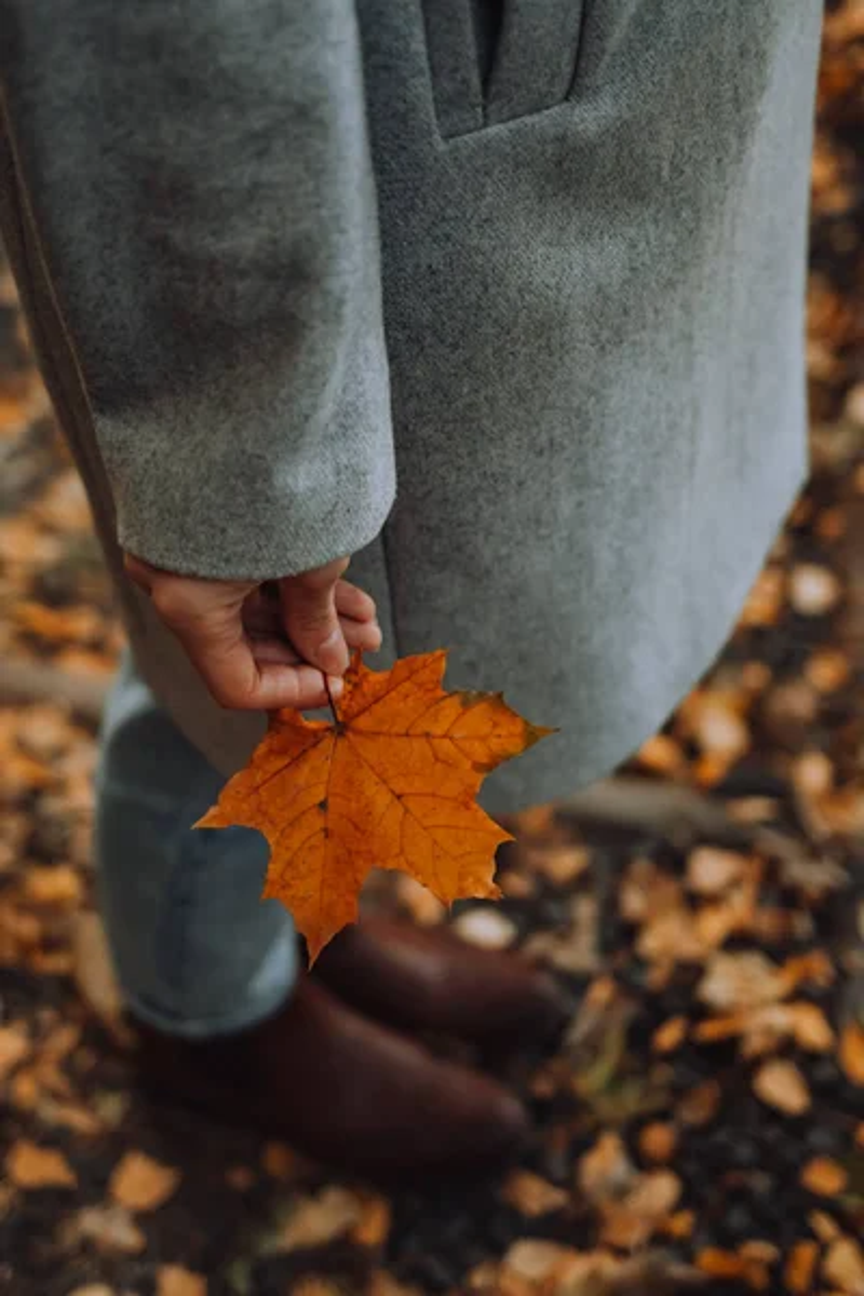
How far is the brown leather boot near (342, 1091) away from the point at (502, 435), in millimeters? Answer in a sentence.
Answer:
The direct distance between the brown leather boot near (342, 1091) and the point at (502, 435) works out to 558 millimeters.
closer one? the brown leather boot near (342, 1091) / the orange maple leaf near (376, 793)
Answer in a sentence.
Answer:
Of the brown leather boot near (342, 1091) and the orange maple leaf near (376, 793), the lower depth value goes to the orange maple leaf.
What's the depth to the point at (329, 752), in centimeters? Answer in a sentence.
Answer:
The range from the camera to the point at (329, 752) is 74.2 centimeters.
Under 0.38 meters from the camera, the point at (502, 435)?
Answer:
no
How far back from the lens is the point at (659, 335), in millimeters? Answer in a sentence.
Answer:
The distance between the lens and the point at (659, 335) is 751 millimeters.
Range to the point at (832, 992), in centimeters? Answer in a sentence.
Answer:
The distance from the camera to the point at (832, 992) is 125.2 centimeters.
